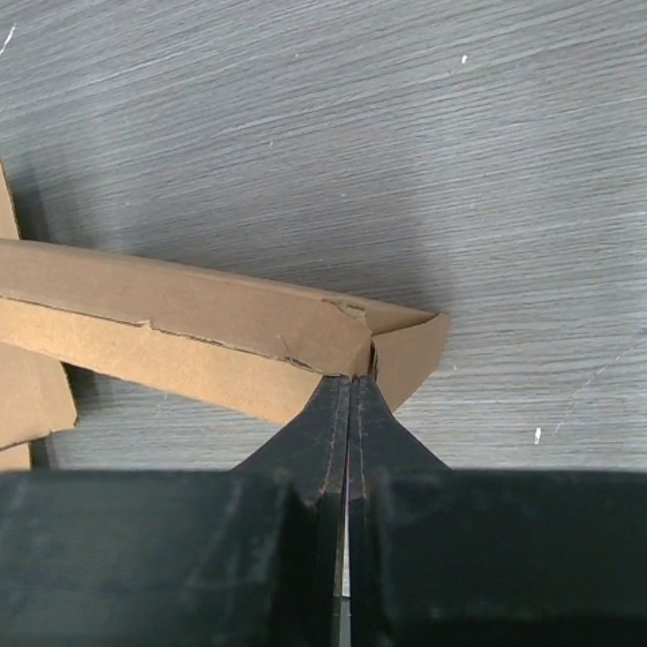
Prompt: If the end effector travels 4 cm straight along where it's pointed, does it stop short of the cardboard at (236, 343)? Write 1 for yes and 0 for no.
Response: 0

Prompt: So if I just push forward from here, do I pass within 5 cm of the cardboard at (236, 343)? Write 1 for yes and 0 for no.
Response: 1

